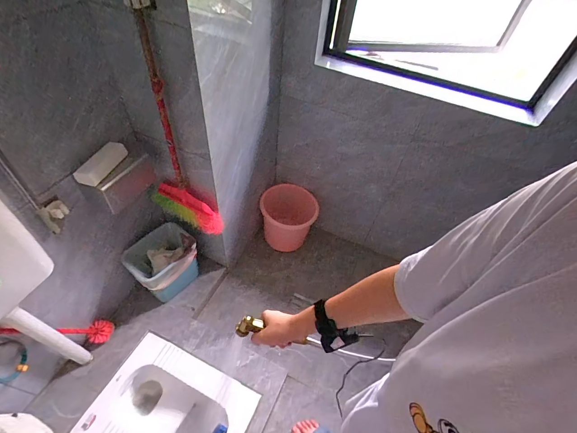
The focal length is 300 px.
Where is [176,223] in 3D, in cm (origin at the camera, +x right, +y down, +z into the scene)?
(-49.4, 3.3, 133.7)

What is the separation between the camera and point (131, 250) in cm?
132.0

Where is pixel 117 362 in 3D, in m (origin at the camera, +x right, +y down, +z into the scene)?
(-0.709, 0.603, 1.257)

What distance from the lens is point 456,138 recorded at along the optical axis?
1.152 m

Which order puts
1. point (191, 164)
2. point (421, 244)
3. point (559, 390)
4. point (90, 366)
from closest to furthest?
point (559, 390) → point (191, 164) → point (90, 366) → point (421, 244)

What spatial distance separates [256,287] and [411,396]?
4.484 ft

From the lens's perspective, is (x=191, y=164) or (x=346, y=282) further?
(x=346, y=282)

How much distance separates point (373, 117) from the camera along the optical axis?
1.257m

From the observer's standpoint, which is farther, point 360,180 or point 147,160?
point 360,180

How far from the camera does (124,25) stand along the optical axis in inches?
31.46

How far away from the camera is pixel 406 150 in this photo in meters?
1.311

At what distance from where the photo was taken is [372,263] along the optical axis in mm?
1735

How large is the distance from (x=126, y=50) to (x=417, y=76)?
3.321 feet

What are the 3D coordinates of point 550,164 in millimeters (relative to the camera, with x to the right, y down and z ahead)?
(922, -184, 1068)

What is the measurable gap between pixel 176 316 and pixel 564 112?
1632 millimetres

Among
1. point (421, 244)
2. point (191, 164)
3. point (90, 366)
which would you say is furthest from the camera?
point (421, 244)

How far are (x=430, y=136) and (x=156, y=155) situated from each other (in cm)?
105.1

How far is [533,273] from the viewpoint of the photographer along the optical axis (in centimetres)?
23.4

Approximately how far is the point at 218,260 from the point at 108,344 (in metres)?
0.578

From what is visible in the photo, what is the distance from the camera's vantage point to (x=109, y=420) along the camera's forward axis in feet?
3.681

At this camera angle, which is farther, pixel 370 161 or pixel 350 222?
pixel 350 222

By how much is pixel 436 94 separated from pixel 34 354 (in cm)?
174.6

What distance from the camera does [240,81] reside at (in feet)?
3.491
